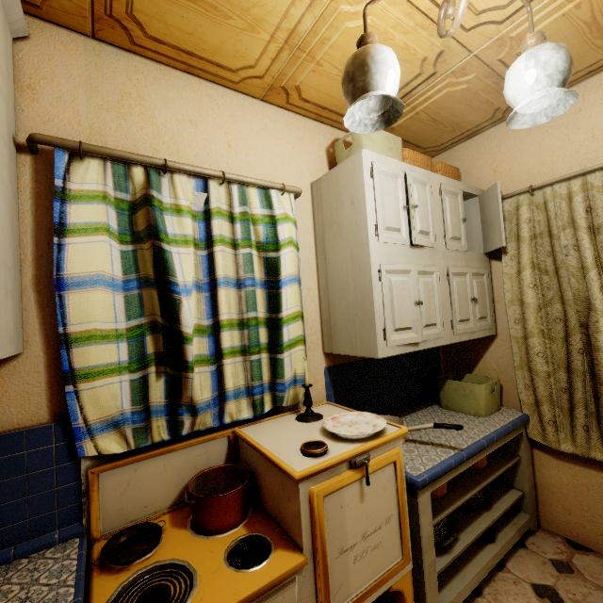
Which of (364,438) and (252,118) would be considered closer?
(364,438)

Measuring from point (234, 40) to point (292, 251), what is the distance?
103 cm

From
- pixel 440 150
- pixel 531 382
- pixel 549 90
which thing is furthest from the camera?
pixel 440 150

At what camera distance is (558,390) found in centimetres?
197

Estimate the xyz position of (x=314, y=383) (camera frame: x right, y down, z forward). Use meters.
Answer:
(0.08, 0.52, 1.90)

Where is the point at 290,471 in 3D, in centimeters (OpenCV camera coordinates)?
(-4, 61, 108)

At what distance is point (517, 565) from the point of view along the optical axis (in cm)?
183

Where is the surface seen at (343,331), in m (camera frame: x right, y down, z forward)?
(0.25, 0.18, 1.79)

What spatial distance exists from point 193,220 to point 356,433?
1292mm

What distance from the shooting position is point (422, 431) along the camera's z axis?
193 cm

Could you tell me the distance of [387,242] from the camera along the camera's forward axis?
166 centimetres

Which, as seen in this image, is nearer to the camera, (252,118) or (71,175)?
(71,175)

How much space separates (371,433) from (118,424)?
3.60 ft

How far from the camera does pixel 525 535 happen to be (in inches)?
80.9

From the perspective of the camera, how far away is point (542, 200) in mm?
1986

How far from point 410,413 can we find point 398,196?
156cm

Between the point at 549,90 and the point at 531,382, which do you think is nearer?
the point at 549,90

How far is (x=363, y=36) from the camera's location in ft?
3.35

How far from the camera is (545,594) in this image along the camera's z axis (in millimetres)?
1643

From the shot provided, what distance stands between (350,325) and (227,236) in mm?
841

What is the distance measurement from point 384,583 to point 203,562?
0.75 metres

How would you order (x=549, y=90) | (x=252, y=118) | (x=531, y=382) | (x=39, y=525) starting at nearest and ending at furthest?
(x=549, y=90) < (x=39, y=525) < (x=252, y=118) < (x=531, y=382)

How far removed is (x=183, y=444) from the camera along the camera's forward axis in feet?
4.57
